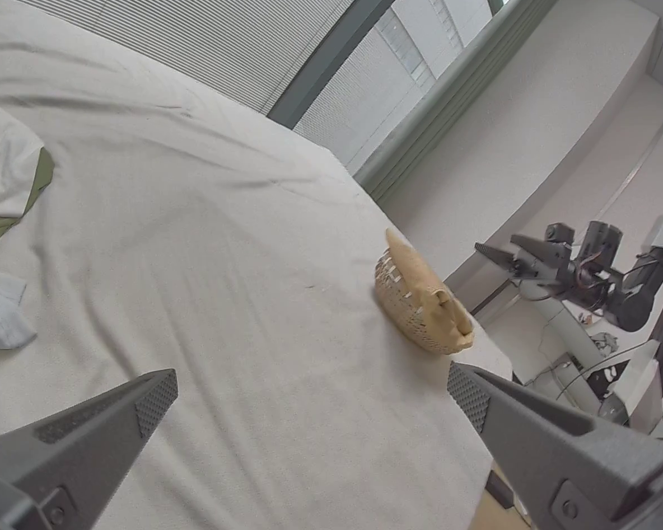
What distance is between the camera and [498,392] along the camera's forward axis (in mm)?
70

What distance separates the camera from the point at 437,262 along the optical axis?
2014mm

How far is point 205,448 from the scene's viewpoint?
0.211 meters

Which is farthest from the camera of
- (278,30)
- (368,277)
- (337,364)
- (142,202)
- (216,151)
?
(278,30)

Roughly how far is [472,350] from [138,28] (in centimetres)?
158.6

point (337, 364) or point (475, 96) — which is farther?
point (475, 96)

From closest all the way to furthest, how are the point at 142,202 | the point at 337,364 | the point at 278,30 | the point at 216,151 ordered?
1. the point at 142,202
2. the point at 337,364
3. the point at 216,151
4. the point at 278,30

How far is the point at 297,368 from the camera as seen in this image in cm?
34.8

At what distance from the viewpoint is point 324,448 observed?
0.956ft

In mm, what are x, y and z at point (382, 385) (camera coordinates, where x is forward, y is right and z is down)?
(435, 80, 185)

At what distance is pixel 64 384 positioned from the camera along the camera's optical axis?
6.22 inches

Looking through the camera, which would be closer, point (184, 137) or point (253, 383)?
point (253, 383)

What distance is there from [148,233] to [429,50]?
1.882m

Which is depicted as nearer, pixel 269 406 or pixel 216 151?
pixel 269 406

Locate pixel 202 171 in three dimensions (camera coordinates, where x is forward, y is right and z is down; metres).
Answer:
(0.482, -0.236, -0.169)

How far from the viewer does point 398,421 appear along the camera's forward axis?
40.0cm

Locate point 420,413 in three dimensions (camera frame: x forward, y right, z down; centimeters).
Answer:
(44.5, 14.5, 24.3)

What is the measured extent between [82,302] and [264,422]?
205 millimetres

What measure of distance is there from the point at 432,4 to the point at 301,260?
1.699 metres

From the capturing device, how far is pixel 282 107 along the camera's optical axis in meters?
1.332

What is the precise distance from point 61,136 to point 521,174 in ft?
7.263

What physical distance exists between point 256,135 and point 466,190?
1.570 m

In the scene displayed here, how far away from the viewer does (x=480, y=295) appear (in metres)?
2.386
